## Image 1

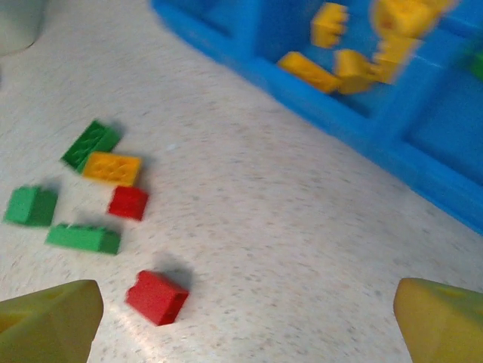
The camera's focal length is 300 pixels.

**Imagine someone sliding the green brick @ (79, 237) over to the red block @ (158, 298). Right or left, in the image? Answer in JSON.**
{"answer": "right"}

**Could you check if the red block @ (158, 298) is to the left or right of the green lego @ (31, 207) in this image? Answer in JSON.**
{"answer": "right"}

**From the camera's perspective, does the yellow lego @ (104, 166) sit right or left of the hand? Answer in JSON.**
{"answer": "left"}

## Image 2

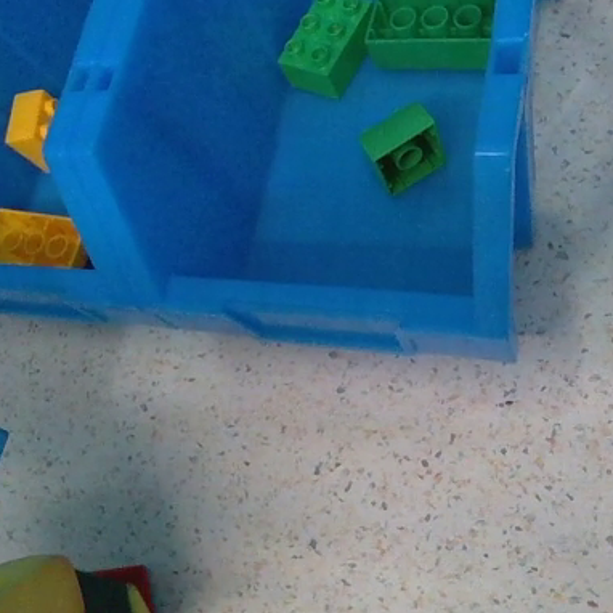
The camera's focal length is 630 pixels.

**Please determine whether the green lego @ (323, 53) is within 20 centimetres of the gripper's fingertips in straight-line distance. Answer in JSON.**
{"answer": false}

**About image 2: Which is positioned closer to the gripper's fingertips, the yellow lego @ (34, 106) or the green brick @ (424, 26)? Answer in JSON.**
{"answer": "green brick"}

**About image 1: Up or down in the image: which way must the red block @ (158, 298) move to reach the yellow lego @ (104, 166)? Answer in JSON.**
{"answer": "up"}

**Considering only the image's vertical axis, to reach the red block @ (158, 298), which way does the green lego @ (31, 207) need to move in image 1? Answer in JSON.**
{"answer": "down"}

